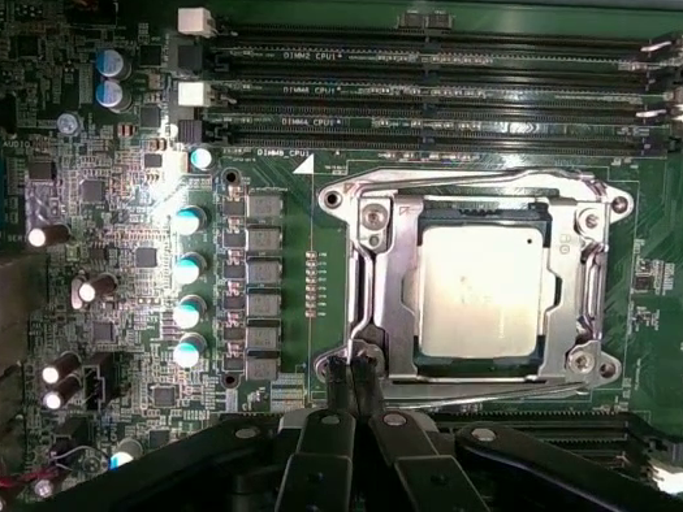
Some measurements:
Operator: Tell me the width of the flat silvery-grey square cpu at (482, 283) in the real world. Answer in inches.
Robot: 1.6 in
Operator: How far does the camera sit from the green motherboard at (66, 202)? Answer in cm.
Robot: 16.3 cm
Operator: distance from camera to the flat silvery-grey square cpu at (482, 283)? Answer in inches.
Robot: 6.4 in
